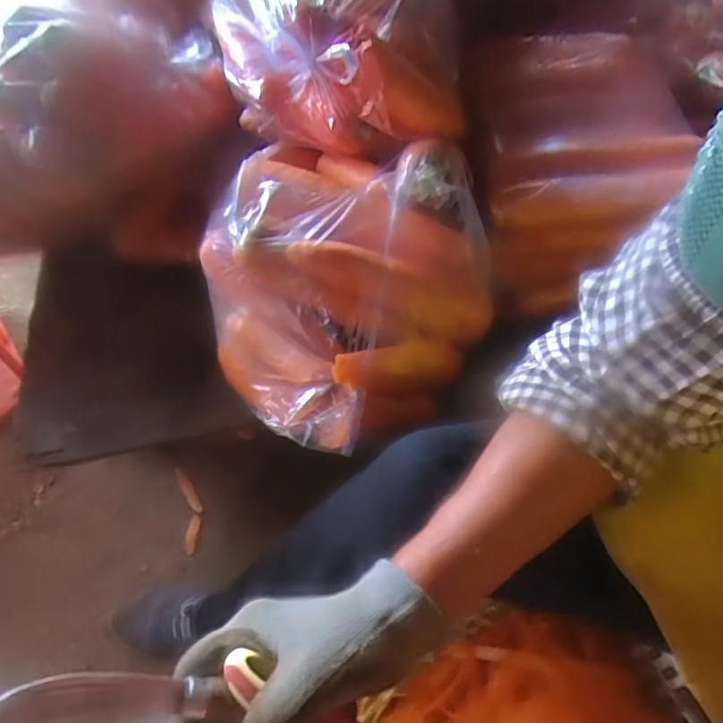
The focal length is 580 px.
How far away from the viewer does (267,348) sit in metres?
0.542

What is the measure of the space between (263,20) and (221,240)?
184mm

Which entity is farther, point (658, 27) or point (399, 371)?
point (658, 27)

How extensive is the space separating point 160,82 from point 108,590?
607 mm

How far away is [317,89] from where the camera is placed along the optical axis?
0.527m

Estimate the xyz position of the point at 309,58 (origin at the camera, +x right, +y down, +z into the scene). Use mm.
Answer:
(-47, -272, 523)

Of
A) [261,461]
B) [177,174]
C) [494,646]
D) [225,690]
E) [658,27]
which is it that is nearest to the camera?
[225,690]

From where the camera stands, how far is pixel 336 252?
501 millimetres

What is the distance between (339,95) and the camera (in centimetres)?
51.5

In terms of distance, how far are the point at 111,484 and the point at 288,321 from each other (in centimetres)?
45.7

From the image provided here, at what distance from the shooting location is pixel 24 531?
30.81 inches

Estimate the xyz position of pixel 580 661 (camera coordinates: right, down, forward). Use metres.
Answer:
(0.184, 0.252, 0.489)

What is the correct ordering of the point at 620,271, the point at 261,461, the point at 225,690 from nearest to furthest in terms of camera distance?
the point at 225,690, the point at 620,271, the point at 261,461

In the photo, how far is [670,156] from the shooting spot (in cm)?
52.8

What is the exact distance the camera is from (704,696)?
360 millimetres

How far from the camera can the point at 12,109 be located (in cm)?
57.0

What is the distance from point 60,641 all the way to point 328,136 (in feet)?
2.167

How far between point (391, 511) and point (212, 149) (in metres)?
0.509

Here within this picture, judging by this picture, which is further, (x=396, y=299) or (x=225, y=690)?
(x=396, y=299)

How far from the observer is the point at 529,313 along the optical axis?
0.680m

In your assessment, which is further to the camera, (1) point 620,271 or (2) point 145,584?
(2) point 145,584

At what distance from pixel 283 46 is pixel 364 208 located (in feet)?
0.510

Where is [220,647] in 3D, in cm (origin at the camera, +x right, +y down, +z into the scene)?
(-7.0, 14.2, 28.8)
